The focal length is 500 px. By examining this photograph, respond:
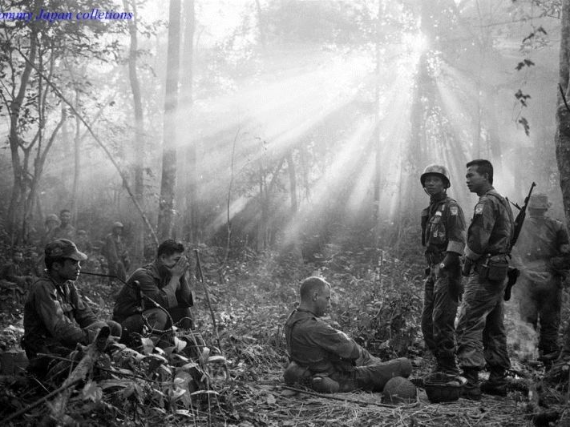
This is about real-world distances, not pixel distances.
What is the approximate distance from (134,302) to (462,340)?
3345 mm

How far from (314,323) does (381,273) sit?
4334 millimetres

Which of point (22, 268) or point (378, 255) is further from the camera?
point (378, 255)

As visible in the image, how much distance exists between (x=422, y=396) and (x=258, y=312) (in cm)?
336

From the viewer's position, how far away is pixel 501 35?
83.6 feet

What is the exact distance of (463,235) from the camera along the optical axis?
5.43 meters

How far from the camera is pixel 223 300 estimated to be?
961 cm

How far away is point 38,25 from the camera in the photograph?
399 inches

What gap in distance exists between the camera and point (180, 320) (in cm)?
550

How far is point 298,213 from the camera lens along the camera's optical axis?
2193cm

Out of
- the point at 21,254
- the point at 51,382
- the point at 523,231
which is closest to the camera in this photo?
the point at 51,382

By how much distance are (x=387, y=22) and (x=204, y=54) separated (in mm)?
16019

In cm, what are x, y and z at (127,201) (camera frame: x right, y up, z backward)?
(-679, 52, -2172)

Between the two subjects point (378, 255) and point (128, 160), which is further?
point (128, 160)

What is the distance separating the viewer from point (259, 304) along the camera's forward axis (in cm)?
866

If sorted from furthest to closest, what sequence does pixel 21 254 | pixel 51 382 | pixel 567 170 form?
pixel 21 254 → pixel 567 170 → pixel 51 382

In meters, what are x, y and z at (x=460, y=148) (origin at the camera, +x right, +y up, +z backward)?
(7.73, 2.86, -21.88)

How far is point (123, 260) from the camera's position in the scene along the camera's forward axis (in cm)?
1230

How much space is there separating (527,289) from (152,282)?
5.07 m

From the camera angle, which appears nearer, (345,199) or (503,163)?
(345,199)

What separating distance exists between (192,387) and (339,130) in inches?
800

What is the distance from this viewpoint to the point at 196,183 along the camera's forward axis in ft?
56.5

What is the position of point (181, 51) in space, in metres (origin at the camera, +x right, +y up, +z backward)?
(-6.78, 10.63, -32.92)
